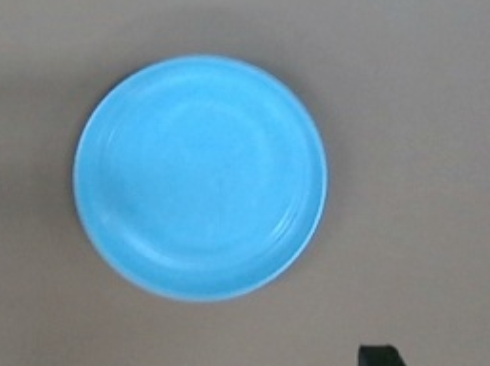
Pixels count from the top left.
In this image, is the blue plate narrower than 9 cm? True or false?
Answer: False
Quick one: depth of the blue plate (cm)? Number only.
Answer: 59.6
